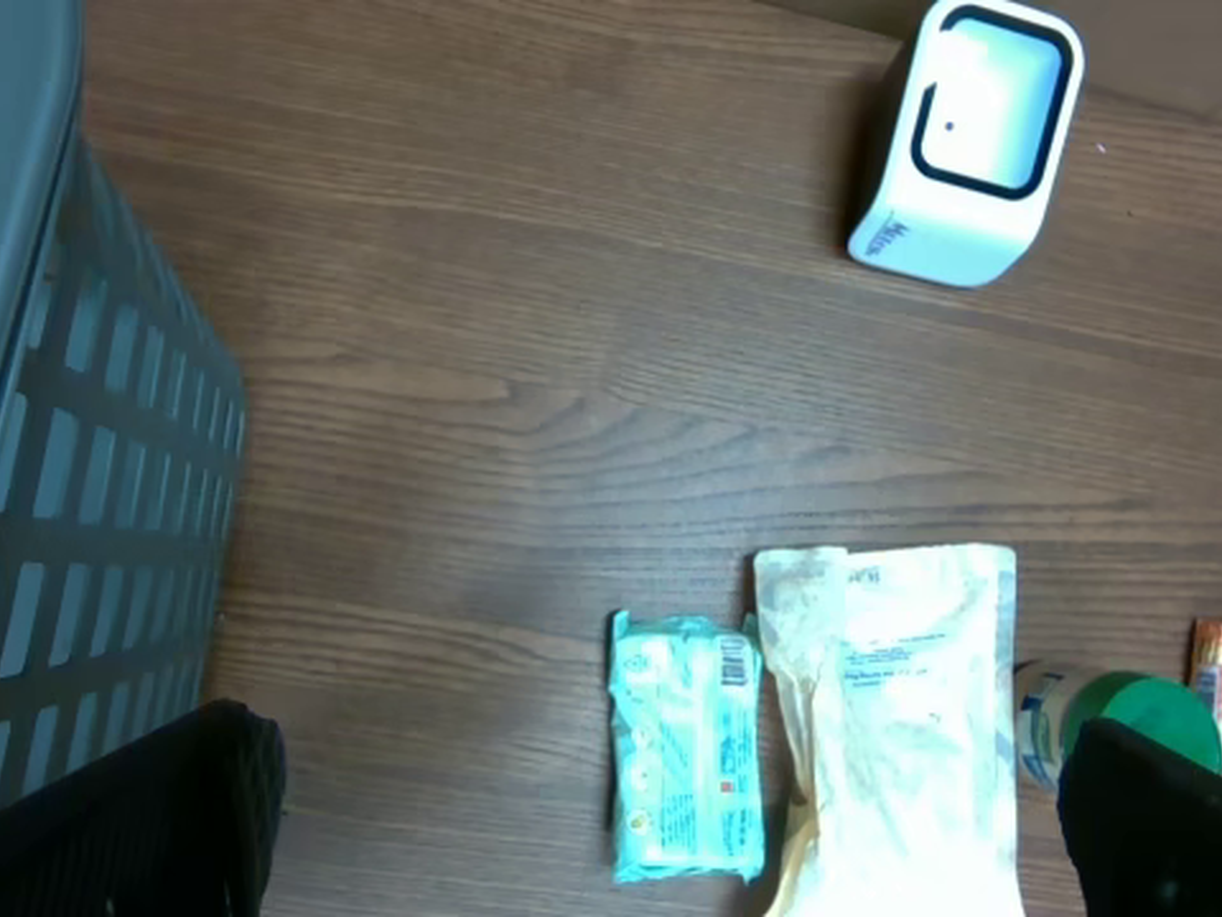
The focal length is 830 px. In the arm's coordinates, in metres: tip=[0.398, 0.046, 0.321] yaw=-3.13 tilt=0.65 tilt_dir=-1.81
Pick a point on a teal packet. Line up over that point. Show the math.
Teal packet: at (688, 663)
Going straight down, the gripper lands at: (540, 634)
Error right in the image ≈ 0.071 m
Error up in the image ≈ -0.013 m
Image right, in the arm's axes = (cos(yaw), sin(yaw)) = (cos(-3.13), sin(-3.13)) = (-1.000, -0.012)
Image up, in the arm's axes = (-sin(yaw), cos(yaw)) = (0.012, -1.000)
Move = error right × image right + error up × image up = 0.071 × (-1.000, -0.012) + (-0.013) × (0.012, -1.000) = (-0.071, 0.012) m
New position = tip + move = (0.398, 0.046) + (-0.071, 0.012) = (0.327, 0.058) m
Distance to move = √((-0.071)² + 0.012²) = 0.072 m
Lined up already (within 0.02 m)? 0.072 ≥ 0.02, so no
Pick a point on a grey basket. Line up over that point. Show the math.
Grey basket: at (47, 385)
Going straight down, the gripper lands at: (540, 634)
Error right in the image ≈ -0.121 m
Error up in the image ≈ 0.062 m
Image right, in the arm's axes = (cos(yaw), sin(yaw)) = (cos(-3.13), sin(-3.13)) = (-1.000, -0.012)
Image up, in the arm's axes = (-sin(yaw), cos(yaw)) = (0.012, -1.000)
Move = error right × image right + error up × image up = -0.121 × (-1.000, -0.012) + 0.062 × (0.012, -1.000) = (0.122, -0.061) m
New position = tip + move = (0.398, 0.046) + (0.122, -0.061) = (0.520, -0.015) m
Distance to move = √(0.122² + (-0.061)²) = 0.136 m
Lined up already (within 0.02 m)? 0.136 ≥ 0.02, so no
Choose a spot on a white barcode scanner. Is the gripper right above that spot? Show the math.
White barcode scanner: at (981, 85)
Going straight down, the gripper lands at: (540, 634)
Error right in the image ≈ 0.206 m
Error up in the image ≈ 0.274 m
Image right, in the arm's axes = (cos(yaw), sin(yaw)) = (cos(-3.13), sin(-3.13)) = (-1.000, -0.012)
Image up, in the arm's axes = (-sin(yaw), cos(yaw)) = (0.012, -1.000)
Move = error right × image right + error up × image up = 0.206 × (-1.000, -0.012) + 0.274 × (0.012, -1.000) = (-0.203, -0.276) m
New position = tip + move = (0.398, 0.046) + (-0.203, -0.276) = (0.195, -0.230) m
Distance to move = √((-0.203)² + (-0.276)²) = 0.343 m
Lined up (within 0.02 m)? 0.343 ≥ 0.02, so no
